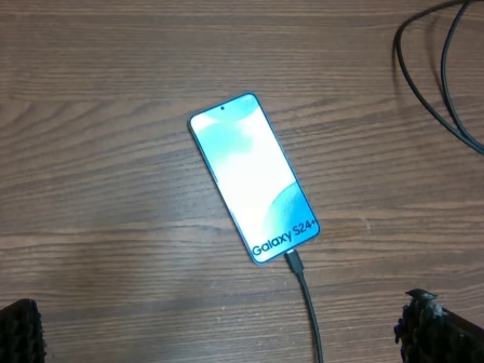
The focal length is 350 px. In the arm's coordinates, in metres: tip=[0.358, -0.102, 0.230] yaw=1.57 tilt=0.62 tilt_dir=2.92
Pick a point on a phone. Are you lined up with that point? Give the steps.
Phone: pixel (255, 177)
Spot straight below the gripper: (169, 269)
Gap right in the picture ≈ 0.080 m
Gap up in the picture ≈ 0.088 m
Picture right, in the arm's axes = (cos(yaw), sin(yaw)) = (cos(1.57), sin(1.57)) = (0.001, 1.000)
Picture up, in the arm's axes = (-sin(yaw), cos(yaw)) = (-1.000, 0.001)
Move = gap right × picture right + gap up × picture up = 0.080 × (0.001, 1.000) + 0.088 × (-1.000, 0.001) = (-0.088, 0.080) m
Goal = tip + move = (0.358, -0.102) + (-0.088, 0.080) = (0.270, -0.022) m
Length of the move = √((-0.088)² + 0.080²) = 0.119 m
Lined up (within 0.02 m)? 0.119 ≥ 0.02, so no
